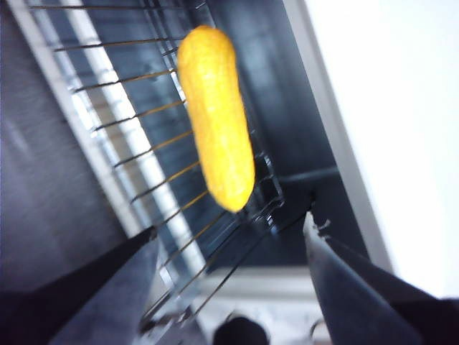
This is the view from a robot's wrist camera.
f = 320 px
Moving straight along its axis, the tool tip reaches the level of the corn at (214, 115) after 0.12 meters.
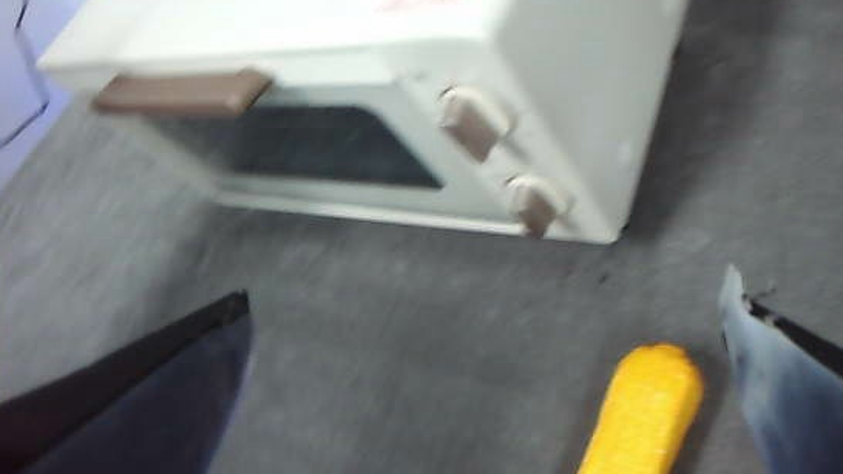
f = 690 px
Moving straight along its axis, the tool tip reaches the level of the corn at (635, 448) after 0.15 meters.
